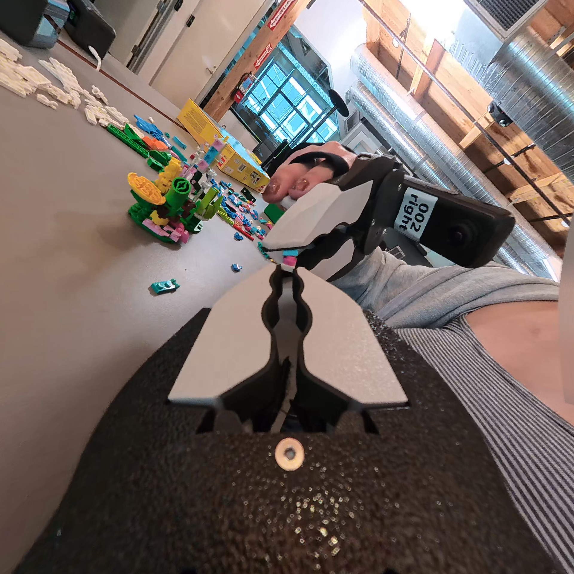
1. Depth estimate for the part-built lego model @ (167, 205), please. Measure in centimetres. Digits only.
22.1
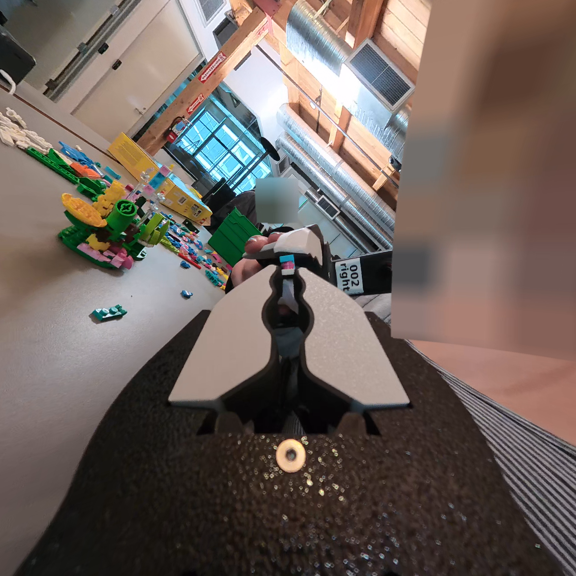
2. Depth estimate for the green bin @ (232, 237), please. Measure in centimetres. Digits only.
68.4
